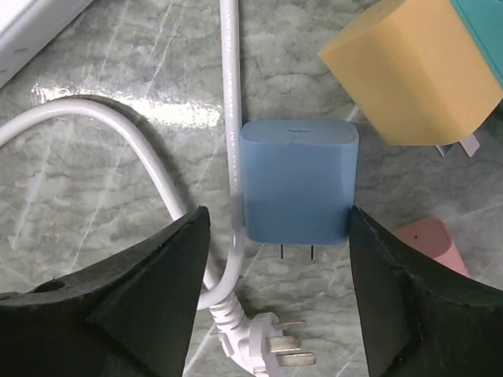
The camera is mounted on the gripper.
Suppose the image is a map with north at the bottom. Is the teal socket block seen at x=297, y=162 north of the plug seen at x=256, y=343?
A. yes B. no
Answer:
B.
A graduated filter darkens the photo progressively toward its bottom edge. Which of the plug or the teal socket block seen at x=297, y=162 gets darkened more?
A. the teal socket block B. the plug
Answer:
B.
